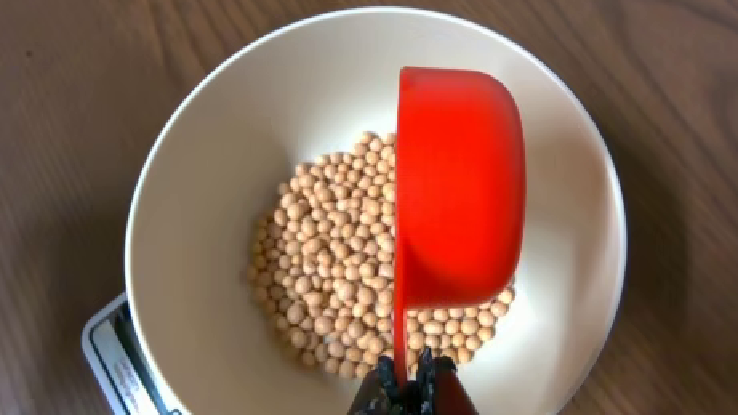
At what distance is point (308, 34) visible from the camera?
20.3 centimetres

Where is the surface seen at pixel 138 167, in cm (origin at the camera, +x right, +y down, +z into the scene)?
(-13.3, -2.3, 30.7)

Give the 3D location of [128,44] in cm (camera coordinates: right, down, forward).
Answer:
(-15.1, -10.3, 33.7)

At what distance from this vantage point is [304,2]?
1.085 ft

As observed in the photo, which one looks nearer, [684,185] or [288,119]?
[288,119]

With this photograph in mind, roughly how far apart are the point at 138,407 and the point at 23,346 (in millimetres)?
84

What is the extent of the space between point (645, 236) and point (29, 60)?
1.255ft

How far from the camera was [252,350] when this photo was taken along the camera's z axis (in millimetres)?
209

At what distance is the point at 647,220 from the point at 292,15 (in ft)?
0.784

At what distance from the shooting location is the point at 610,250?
0.160 meters

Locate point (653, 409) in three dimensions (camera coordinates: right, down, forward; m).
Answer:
(0.134, 0.094, 0.232)

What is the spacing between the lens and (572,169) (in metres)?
0.182

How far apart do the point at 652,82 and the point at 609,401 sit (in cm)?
17.5

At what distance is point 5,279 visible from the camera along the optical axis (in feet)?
0.969

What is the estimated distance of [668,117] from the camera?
0.908ft

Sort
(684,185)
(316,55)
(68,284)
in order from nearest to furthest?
(316,55) < (684,185) < (68,284)

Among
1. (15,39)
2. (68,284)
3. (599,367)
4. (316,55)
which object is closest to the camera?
(316,55)

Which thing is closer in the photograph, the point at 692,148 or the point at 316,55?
the point at 316,55

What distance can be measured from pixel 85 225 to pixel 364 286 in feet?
0.580

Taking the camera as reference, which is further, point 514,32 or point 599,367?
point 514,32

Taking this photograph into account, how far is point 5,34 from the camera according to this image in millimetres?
351

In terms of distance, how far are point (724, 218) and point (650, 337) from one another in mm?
74

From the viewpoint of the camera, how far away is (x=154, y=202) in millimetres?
191
